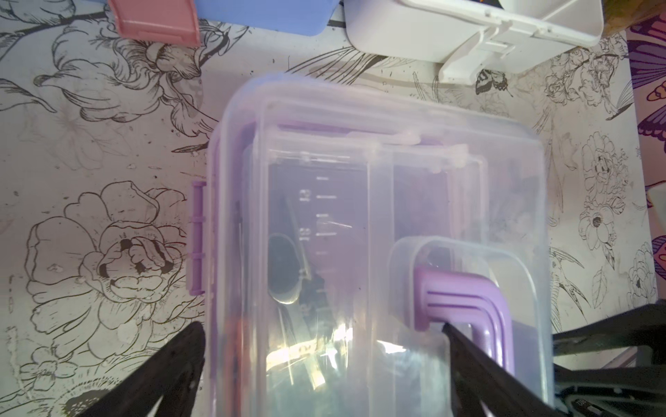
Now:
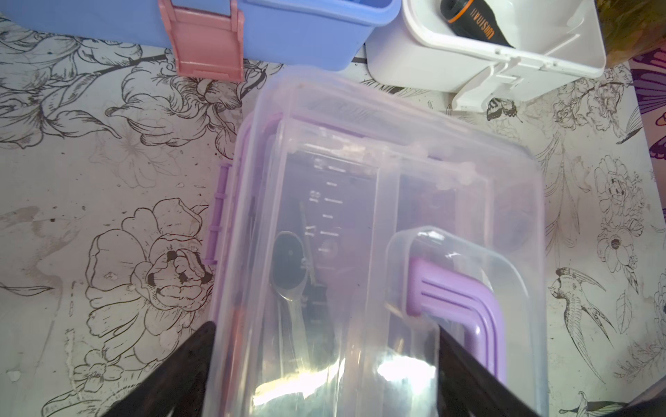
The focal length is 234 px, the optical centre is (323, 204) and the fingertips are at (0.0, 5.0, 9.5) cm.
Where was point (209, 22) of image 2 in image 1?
out of view
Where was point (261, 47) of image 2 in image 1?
[219, 8]
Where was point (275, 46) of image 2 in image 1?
[236, 9]
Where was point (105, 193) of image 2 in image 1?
[42, 176]
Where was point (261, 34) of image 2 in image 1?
out of view
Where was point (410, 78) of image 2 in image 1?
[393, 45]
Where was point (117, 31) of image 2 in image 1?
out of view
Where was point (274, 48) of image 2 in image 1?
[234, 6]
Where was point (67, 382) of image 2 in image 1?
[13, 381]
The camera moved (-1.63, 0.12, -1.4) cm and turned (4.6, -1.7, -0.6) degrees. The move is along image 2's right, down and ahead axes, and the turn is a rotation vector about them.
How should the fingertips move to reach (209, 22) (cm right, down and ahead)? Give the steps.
Same point in image 1: out of view, so can't triangulate
Estimated depth ≈ 14.7 cm
Right of the camera ≈ -7.2 cm
Down from the camera ≈ -10.7 cm
Offset = (right, down, depth) − fingertips = (-7.2, -10.7, 14.7) − (0.0, 5.0, 9.5) = (-7.2, -15.7, 5.2) cm
Between the fingers? no
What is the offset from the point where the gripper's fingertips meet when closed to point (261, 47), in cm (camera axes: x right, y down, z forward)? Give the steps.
Same point in image 1: (219, 8)
Lens distortion: small
Without the rotation = (219, 8) rotated by (-4.6, 1.7, 0.6) degrees = (235, 39)
Shift in x = 235 − 261 = -26 px
Pixels from centre = 235 − 323 = -88 px
Depth = (focal length × move right − pixels from centre × move ahead) / shift = (234 × (-1.63) − (-88) × (-1.4)) / (-26) = (-381.42 − 123.2) / (-26) = -504.62 / (-26) = 19.4 cm
Right of the camera ≈ -5.2 cm
Down from the camera ≈ -12.2 cm
Offset = (right, down, depth) − fingertips = (-5.2, -12.2, 19.4) − (0.0, 5.0, 9.5) = (-5.2, -17.2, 9.9) cm
Between the fingers? no
